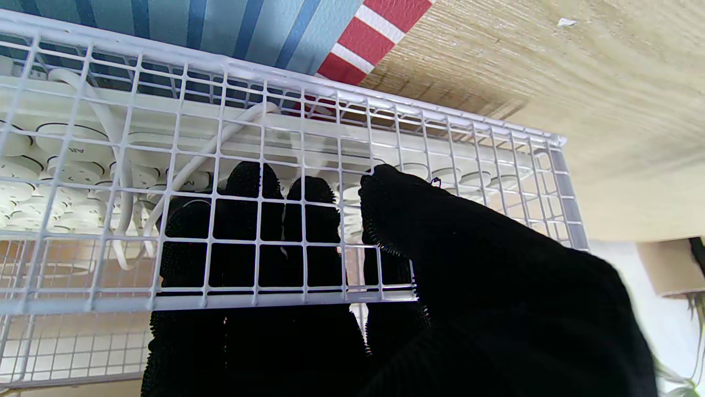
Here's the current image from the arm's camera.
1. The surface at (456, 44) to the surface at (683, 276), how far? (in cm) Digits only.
91.6
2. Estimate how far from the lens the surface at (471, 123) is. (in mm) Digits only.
149
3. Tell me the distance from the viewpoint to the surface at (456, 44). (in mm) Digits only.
128
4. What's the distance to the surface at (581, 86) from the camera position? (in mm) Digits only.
158
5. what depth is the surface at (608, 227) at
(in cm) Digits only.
54.5
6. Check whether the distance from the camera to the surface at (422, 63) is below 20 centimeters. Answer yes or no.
yes
